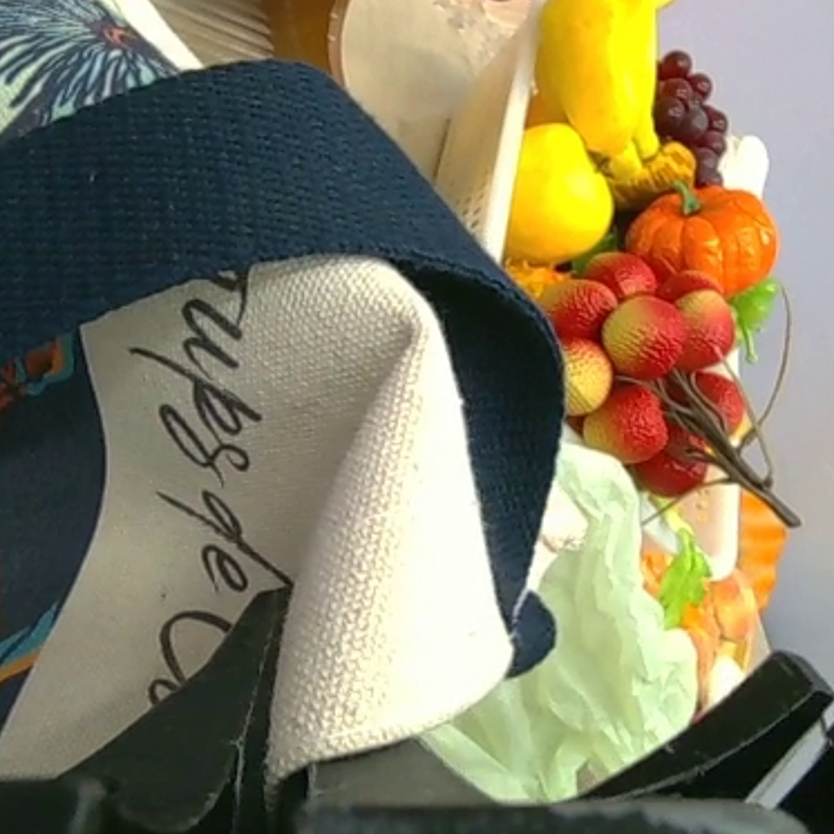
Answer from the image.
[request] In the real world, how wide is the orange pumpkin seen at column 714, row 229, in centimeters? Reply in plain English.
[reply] The breadth of the orange pumpkin seen at column 714, row 229 is about 7.6 cm.
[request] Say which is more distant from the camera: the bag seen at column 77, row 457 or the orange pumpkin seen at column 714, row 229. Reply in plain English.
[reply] Given the bag seen at column 77, row 457 and the orange pumpkin seen at column 714, row 229, the farther one from the lens is the orange pumpkin.
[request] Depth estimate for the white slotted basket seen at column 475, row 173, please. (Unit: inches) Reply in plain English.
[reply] Seen from the camera, the white slotted basket seen at column 475, row 173 lies at a depth of 19.2 in.
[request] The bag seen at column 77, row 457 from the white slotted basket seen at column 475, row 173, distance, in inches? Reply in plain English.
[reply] The distance from the bag seen at column 77, row 457 to the white slotted basket seen at column 475, row 173 is 15.4 in.
